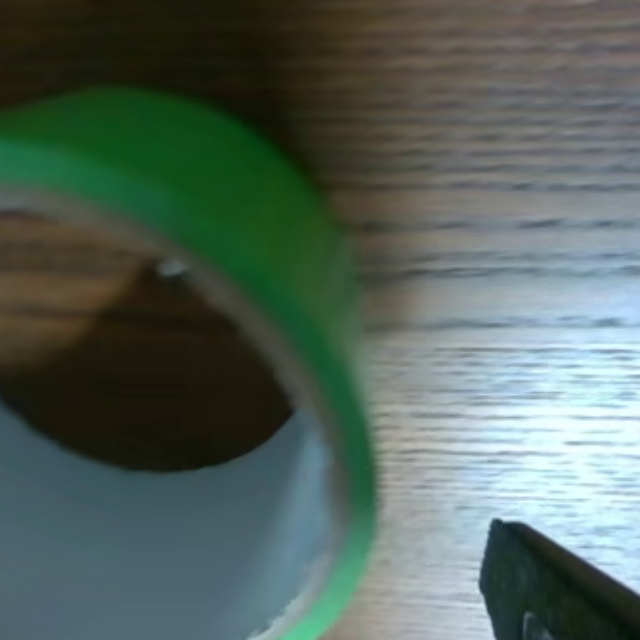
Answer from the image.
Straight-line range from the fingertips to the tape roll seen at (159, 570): 3.0 cm.
